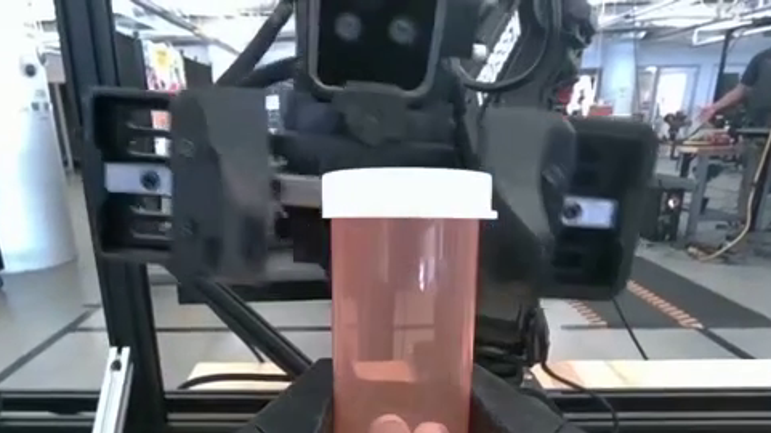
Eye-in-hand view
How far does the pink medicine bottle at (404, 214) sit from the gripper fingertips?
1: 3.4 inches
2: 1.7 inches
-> 2
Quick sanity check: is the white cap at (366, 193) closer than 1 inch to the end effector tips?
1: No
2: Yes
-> 1
